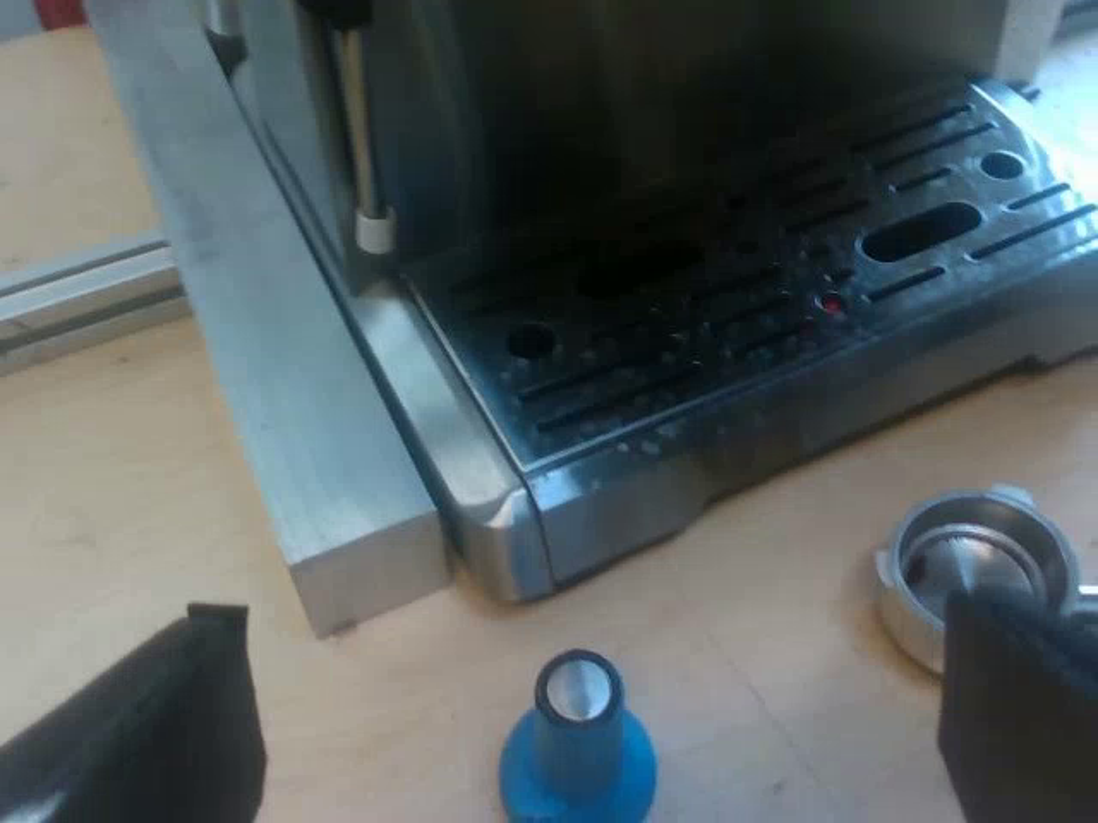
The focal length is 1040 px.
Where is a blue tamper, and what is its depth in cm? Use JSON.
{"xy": [579, 755], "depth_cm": 29.3}
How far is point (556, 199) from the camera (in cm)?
41.5
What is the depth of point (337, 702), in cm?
35.4
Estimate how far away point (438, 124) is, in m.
0.360
